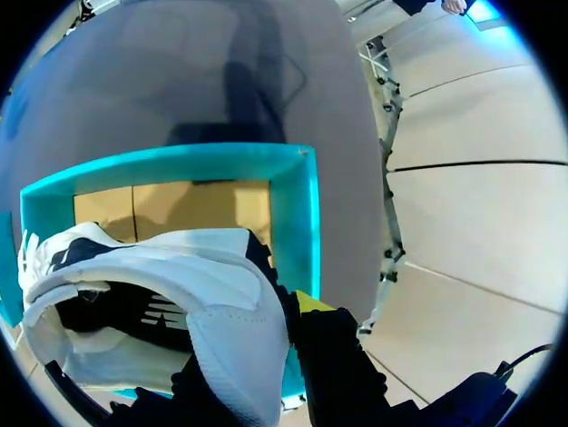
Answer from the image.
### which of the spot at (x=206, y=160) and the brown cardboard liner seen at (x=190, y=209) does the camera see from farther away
the brown cardboard liner seen at (x=190, y=209)

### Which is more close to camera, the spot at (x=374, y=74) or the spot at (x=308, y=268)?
the spot at (x=308, y=268)

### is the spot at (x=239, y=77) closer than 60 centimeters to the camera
yes

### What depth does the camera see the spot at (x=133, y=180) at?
approx. 18.2 centimeters

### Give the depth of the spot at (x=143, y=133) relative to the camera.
approx. 22.1 centimeters

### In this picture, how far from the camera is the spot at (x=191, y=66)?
approx. 23.2 centimeters

